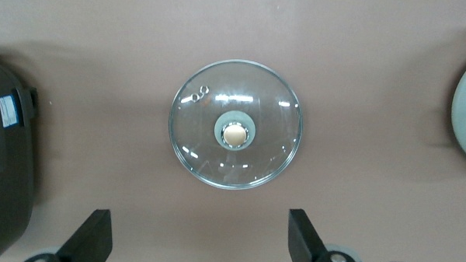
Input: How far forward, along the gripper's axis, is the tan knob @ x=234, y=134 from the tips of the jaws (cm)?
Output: 32.9
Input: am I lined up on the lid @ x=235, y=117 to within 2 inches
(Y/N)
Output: Y
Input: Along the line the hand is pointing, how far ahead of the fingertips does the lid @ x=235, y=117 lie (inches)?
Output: 13.8
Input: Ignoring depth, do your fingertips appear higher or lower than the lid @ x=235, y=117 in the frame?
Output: lower
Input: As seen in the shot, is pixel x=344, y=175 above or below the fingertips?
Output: above
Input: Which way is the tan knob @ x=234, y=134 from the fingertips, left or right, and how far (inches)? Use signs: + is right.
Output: +1.3
